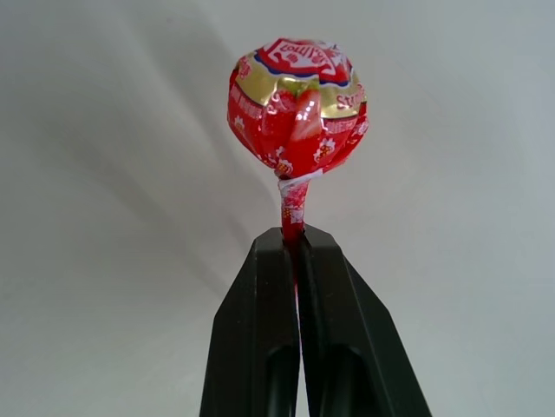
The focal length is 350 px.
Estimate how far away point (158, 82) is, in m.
0.131
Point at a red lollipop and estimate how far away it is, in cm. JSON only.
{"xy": [297, 104], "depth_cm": 7.6}
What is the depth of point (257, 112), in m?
0.077
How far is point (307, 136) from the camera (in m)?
0.078
